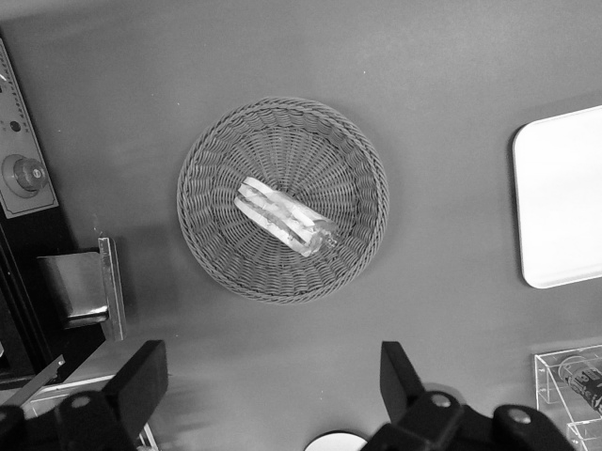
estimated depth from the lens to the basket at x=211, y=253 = 54 centimeters
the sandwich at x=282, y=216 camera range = 46 centimeters
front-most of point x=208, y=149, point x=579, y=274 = point x=208, y=149
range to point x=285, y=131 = 52 centimeters
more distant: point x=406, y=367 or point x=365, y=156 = point x=365, y=156
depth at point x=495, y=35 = 49 centimeters
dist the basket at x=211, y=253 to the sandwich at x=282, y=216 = 14 centimeters
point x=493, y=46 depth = 49 centimeters
